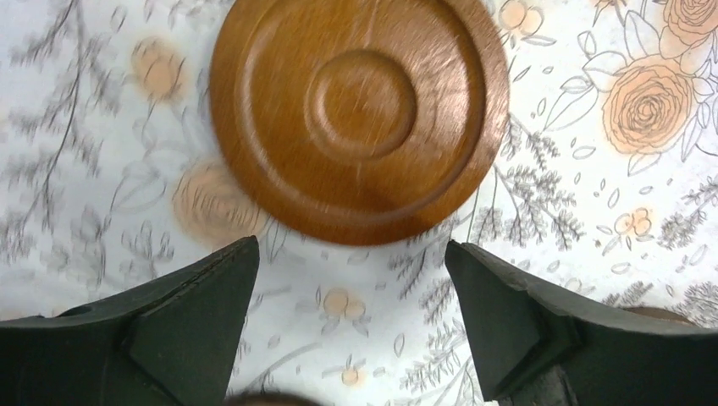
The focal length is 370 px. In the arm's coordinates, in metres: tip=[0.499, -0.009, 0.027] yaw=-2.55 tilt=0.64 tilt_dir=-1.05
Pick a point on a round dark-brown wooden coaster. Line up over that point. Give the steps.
Round dark-brown wooden coaster: at (360, 84)
Going straight down, the gripper lands at: (355, 252)
Offset right in the picture ≈ 0.002 m
Offset up in the picture ≈ 0.066 m
Picture right, in the arm's axes = (cos(yaw), sin(yaw)) = (cos(-2.55), sin(-2.55)) = (-0.830, -0.558)
Picture up, in the arm's axes = (-sin(yaw), cos(yaw)) = (0.558, -0.830)
Move = offset right · picture right + offset up · picture up = 0.002 · (-0.830, -0.558) + 0.066 · (0.558, -0.830) = (0.035, -0.056) m
Target = tip + move = (0.499, -0.009) + (0.035, -0.056) = (0.534, -0.065) m
Distance to move = √(0.035² + (-0.056)²) = 0.066 m
Lined up to begin with (within 0.02 m)? 0.066 ≥ 0.02, so no
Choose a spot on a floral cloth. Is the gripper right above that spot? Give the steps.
Floral cloth: at (592, 209)
Going straight down, the gripper lands at: (355, 252)
Offset right in the picture ≈ 0.107 m
Offset up in the picture ≈ 0.015 m
Picture right, in the arm's axes = (cos(yaw), sin(yaw)) = (cos(-2.55), sin(-2.55)) = (-0.830, -0.558)
Picture up, in the arm's axes = (-sin(yaw), cos(yaw)) = (0.558, -0.830)
Move = offset right · picture right + offset up · picture up = 0.107 · (-0.830, -0.558) + 0.015 · (0.558, -0.830) = (-0.080, -0.072) m
Target = tip + move = (0.499, -0.009) + (-0.080, -0.072) = (0.419, -0.081) m
Distance to move = √((-0.080)² + (-0.072)²) = 0.108 m
Lined up (within 0.02 m)? 0.108 ≥ 0.02, so no
